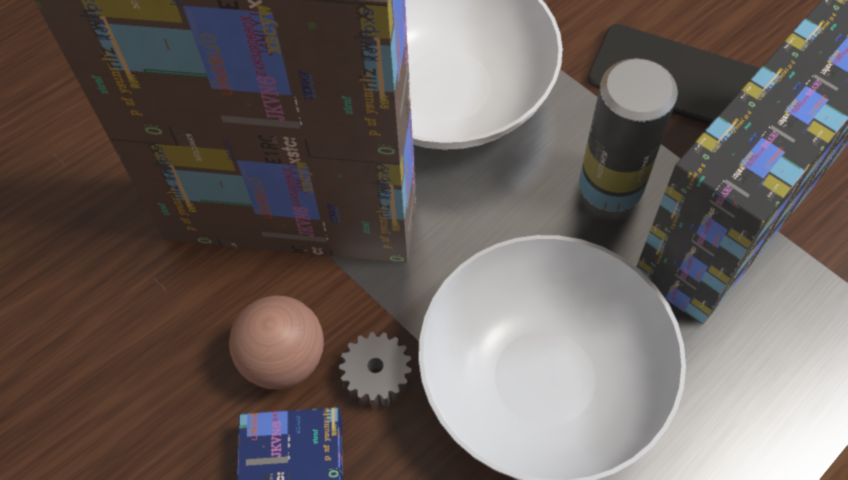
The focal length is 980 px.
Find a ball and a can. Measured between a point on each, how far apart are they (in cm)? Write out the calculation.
Ball: at (276, 342), depth: about 67.2 cm
Can: at (626, 133), depth: about 68.7 cm
Difference in the image plane: about 28.2 cm
Depth difference = 68.7 - 67.2 = 1.5 cm
Straight-line distance = sqrt(difference in the image plane^2 + depth difference^2) = sqrt(28.2^2 + 1.5^2) = 28.2 cm
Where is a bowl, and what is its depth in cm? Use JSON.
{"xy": [478, 68], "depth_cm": 85.1}
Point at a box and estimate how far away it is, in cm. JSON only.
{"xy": [752, 166], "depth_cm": 61.6}
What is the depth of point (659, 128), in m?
0.687
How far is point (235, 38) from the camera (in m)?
0.545
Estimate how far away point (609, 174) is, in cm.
73.8
